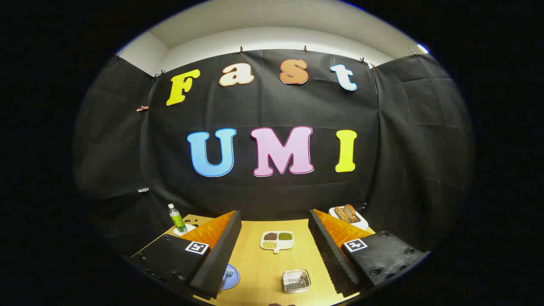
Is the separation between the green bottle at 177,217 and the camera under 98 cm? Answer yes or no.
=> yes
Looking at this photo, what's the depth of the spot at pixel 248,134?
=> ~77.3 cm
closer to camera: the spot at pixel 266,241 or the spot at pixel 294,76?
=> the spot at pixel 266,241
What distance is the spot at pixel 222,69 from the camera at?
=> ~70.6 cm
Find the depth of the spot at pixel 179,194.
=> ~81.0 cm
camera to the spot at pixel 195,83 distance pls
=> ~71.1 cm
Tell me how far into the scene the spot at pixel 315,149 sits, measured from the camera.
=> ~80.3 cm
